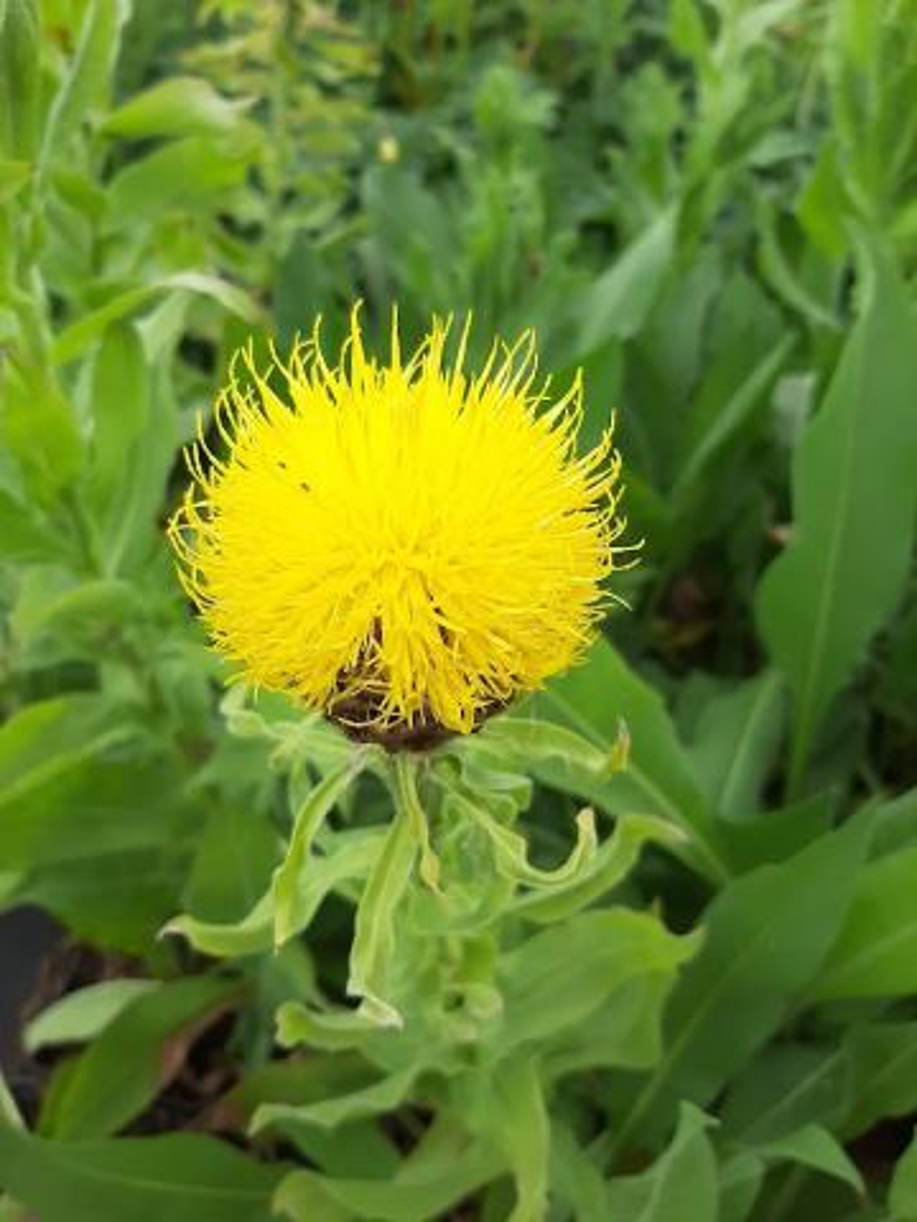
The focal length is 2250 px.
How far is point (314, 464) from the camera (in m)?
0.377
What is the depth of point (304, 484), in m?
0.381
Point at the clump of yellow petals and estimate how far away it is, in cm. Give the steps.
Position in the image: (401, 530)
Edge pixels: (171, 525), (615, 546)
Size in the image = sqrt((615 - 171)^2 + (546 - 525)^2) = 444 px
Real size: about 7.4 cm
Depth = focal length * real size / size in the image = 2250 * 7.4 / 444 = 37.5 cm
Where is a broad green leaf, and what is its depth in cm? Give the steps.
Position in the image: (752, 968)
Edge pixels: (622, 1144), (857, 818)
Size in the image = sqrt((857 - 622)^2 + (1144 - 818)^2) = 402 px
Real size: about 9.3 cm
Depth = focal length * real size / size in the image = 2250 * 9.3 / 402 = 52.1 cm
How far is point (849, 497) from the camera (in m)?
0.573
